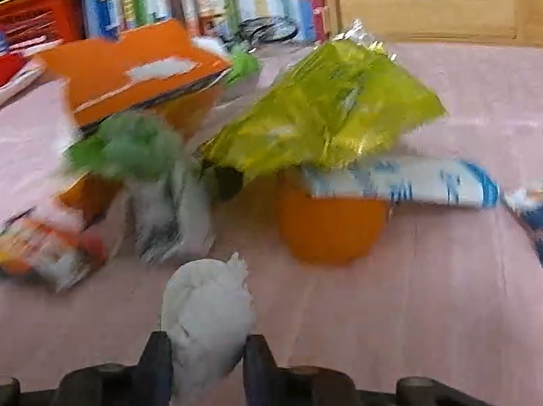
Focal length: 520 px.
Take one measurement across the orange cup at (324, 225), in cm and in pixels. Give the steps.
True span: about 5.1 cm
Endpoints: (274, 208), (375, 243)
Span in the image = sqrt((375 - 274)^2 + (243 - 208)^2) = 107 px
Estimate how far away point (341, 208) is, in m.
0.222
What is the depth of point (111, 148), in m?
0.210
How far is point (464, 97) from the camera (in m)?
0.390
